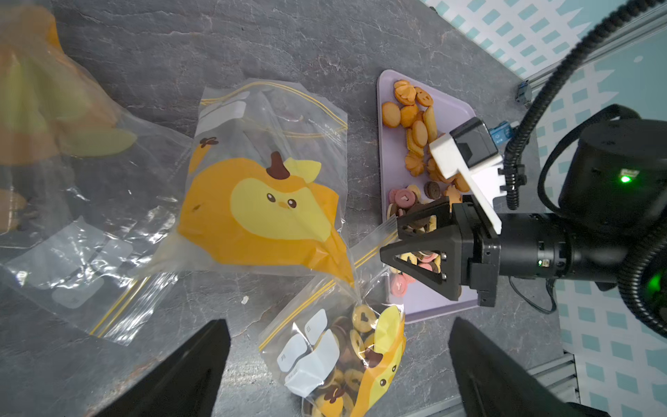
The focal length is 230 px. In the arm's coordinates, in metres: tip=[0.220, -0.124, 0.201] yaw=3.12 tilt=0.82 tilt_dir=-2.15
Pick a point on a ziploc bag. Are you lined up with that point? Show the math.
Ziploc bag: pixel (332, 346)
Where the gripper would land if lowered straight down: (251, 283)
Offset right in the picture ≈ 0.064 m
Offset up in the picture ≈ -0.051 m
Picture right, in the arm's axes = (cos(yaw), sin(yaw)) = (cos(3.12), sin(3.12)) = (-1.000, 0.022)
Picture up, in the arm's axes = (-sin(yaw), cos(yaw)) = (-0.022, -1.000)
Move = offset right × picture right + offset up × picture up = 0.064 × (-1.000, 0.022) + (-0.051) × (-0.022, -1.000) = (-0.063, 0.052) m
Goal = tip + move = (0.220, -0.124) + (-0.063, 0.052) = (0.157, -0.072) m
Distance to move = √((-0.063)² + 0.052²) = 0.082 m
Lined up (within 0.02 m)? 0.082 ≥ 0.02, so no
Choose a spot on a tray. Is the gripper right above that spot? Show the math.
Tray: pixel (425, 303)
Where the gripper would land if lowered straight down: (251, 283)
Offset right in the picture ≈ 0.265 m
Offset up in the picture ≈ -0.042 m
Picture right, in the arm's axes = (cos(yaw), sin(yaw)) = (cos(3.12), sin(3.12)) = (-1.000, 0.022)
Picture up, in the arm's axes = (-sin(yaw), cos(yaw)) = (-0.022, -1.000)
Move = offset right × picture right + offset up × picture up = 0.265 × (-1.000, 0.022) + (-0.042) × (-0.022, -1.000) = (-0.264, 0.048) m
Goal = tip + move = (0.220, -0.124) + (-0.264, 0.048) = (-0.044, -0.076) m
Distance to move = √((-0.264)² + 0.048²) = 0.268 m
Lined up (within 0.02 m)? 0.268 ≥ 0.02, so no
